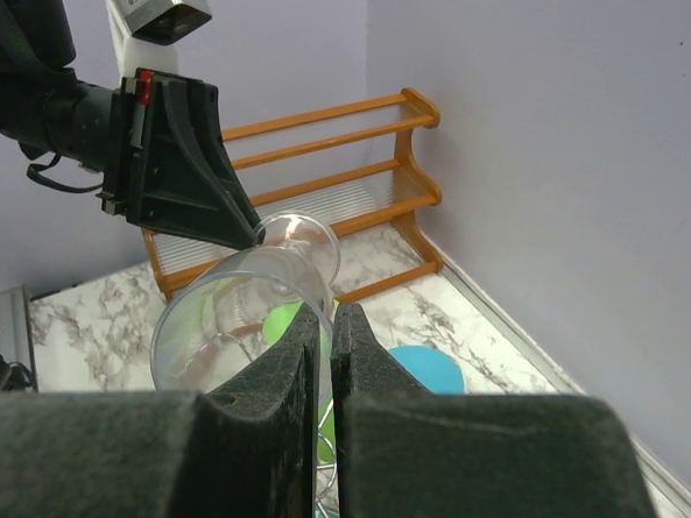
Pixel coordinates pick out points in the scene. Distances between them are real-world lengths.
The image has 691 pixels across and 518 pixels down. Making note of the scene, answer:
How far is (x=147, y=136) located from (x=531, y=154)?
0.55 meters

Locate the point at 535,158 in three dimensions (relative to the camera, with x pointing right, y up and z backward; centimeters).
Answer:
(27.5, 14.5, -65.6)

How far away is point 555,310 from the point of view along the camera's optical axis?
725mm

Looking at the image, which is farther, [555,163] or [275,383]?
[555,163]

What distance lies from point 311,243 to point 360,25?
0.71 meters

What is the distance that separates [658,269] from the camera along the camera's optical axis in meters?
0.55

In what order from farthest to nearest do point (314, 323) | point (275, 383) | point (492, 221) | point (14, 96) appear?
point (492, 221) → point (14, 96) → point (314, 323) → point (275, 383)

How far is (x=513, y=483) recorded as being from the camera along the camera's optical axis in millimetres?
31

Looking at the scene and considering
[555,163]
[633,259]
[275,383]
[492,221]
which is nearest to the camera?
[275,383]

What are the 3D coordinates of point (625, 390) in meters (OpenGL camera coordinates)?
(0.407, -0.192, -0.657)

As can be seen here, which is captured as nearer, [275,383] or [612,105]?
[275,383]

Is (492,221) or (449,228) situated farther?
(449,228)

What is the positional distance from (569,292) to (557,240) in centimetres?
8.4

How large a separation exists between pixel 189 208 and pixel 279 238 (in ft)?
0.21

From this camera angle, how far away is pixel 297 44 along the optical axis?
0.85 metres

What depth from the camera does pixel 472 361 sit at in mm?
757

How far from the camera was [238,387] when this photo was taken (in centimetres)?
8.2

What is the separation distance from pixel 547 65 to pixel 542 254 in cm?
27.7

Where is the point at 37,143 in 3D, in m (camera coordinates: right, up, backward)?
(-0.214, 0.080, -0.319)

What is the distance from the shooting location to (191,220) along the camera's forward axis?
316mm

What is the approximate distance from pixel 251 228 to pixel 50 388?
1.951ft

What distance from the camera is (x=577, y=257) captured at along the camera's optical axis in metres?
0.65

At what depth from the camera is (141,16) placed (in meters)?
0.27
